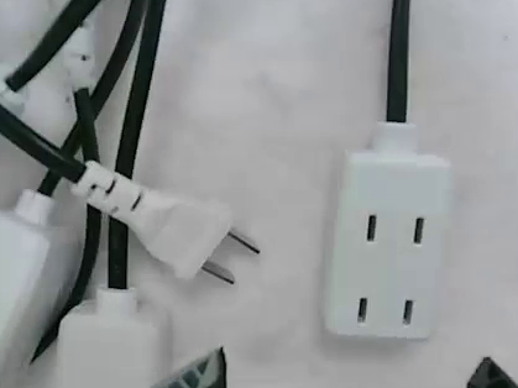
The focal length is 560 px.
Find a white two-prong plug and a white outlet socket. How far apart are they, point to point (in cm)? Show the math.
White two-prong plug: at (174, 227), depth ≈ 14.8 cm
White outlet socket: at (388, 246), depth ≈ 15.3 cm
Gap across the image ≈ 5.8 cm
Depth gap = 15.3 - 14.8 = 0.5 cm
Distance = sqrt(gap across the image^2 + depth gap^2) = sqrt(5.8^2 + 0.5^2) = 5.8 cm
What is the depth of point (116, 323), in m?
0.155
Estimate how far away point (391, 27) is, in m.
0.143
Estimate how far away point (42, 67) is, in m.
0.139
